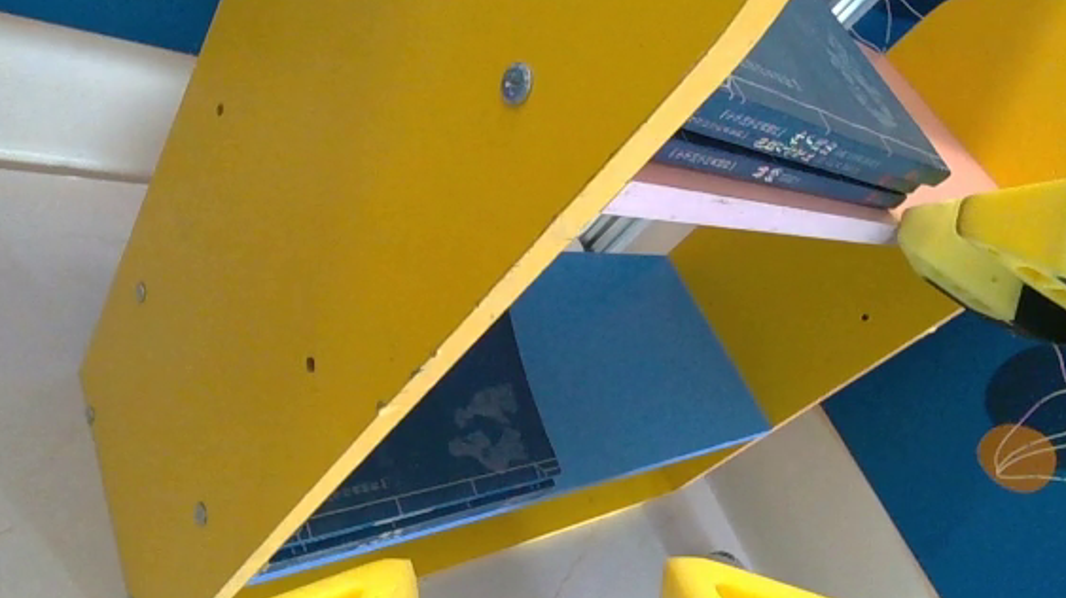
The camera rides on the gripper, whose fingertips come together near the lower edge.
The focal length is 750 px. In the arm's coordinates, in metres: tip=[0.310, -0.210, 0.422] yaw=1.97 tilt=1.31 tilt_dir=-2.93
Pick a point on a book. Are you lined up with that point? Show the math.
Book: pixel (805, 101)
Going straight down, the gripper lands: below the picture
Error right in the picture ≈ 0.072 m
Error up in the picture ≈ 0.152 m
Picture right, in the arm's axes = (cos(yaw), sin(yaw)) = (cos(1.97), sin(1.97)) = (-0.389, 0.921)
Picture up, in the arm's axes = (-sin(yaw), cos(yaw)) = (-0.921, -0.389)
Move = error right × picture right + error up × picture up = 0.072 × (-0.389, 0.921) + 0.152 × (-0.921, -0.389) = (-0.168, 0.007) m
Target = tip + move = (0.310, -0.210) + (-0.168, 0.007) = (0.142, -0.203) m
Distance to move = √((-0.168)² + 0.007²) = 0.168 m
Lined up (within 0.02 m)? 0.168 ≥ 0.02, so no
